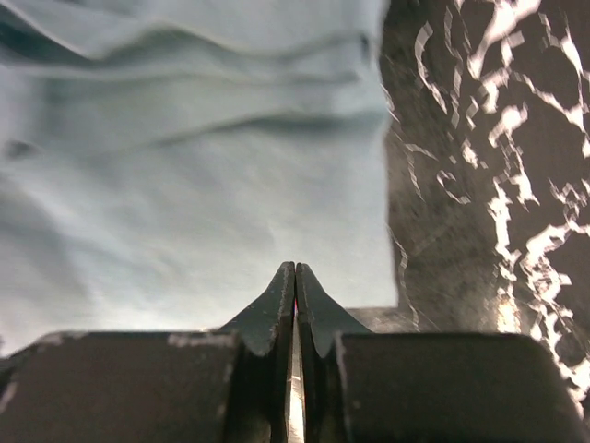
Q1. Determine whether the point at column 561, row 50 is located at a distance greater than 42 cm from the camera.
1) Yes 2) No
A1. 2

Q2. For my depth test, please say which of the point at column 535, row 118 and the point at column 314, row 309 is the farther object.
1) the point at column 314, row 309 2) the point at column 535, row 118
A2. 2

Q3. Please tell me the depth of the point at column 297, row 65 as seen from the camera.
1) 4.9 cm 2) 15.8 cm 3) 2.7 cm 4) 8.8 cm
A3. 2

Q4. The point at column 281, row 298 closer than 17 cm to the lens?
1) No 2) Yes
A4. 2

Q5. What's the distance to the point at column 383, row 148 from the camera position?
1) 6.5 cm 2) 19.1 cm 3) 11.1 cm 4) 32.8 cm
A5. 2

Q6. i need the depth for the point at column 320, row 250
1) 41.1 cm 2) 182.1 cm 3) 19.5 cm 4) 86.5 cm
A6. 3

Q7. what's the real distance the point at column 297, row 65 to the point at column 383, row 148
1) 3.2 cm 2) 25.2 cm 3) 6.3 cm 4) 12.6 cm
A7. 3

